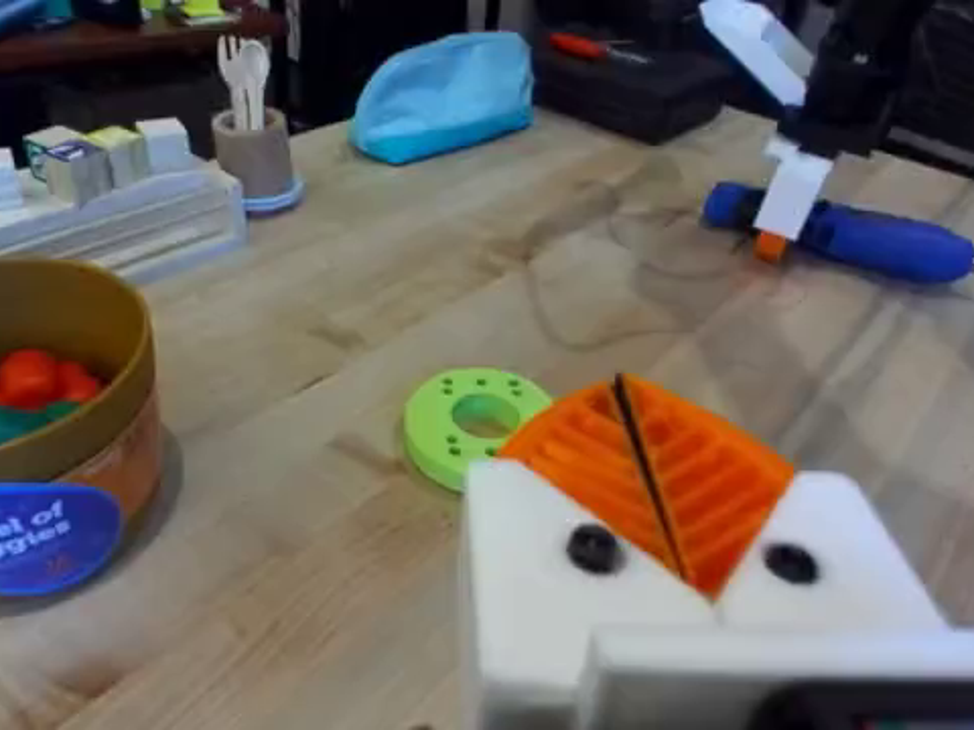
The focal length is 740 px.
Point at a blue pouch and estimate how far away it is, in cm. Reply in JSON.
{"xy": [447, 92], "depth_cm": 72.2}
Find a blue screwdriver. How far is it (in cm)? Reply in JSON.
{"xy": [908, 250], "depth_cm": 57.2}
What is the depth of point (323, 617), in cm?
32.1
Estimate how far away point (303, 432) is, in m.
0.411
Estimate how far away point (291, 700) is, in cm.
29.0
